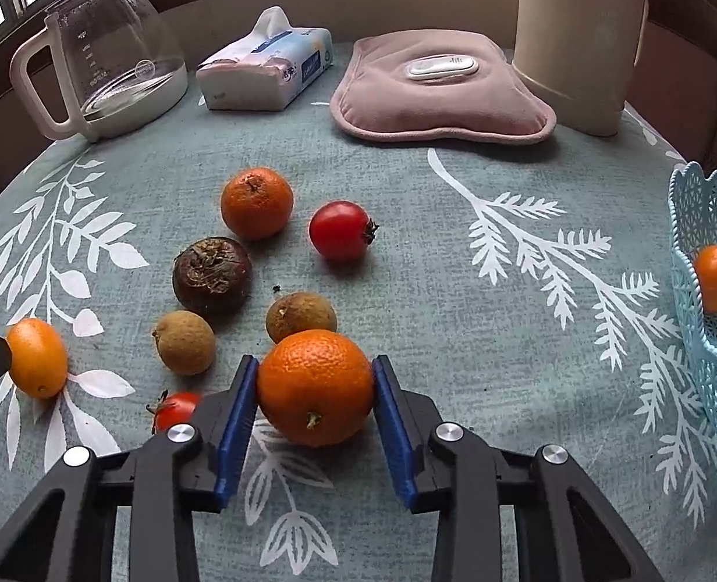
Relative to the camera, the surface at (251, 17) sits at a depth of 15.3 in.
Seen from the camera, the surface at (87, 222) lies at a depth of 8.3 in.
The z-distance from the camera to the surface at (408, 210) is 7.6 in.
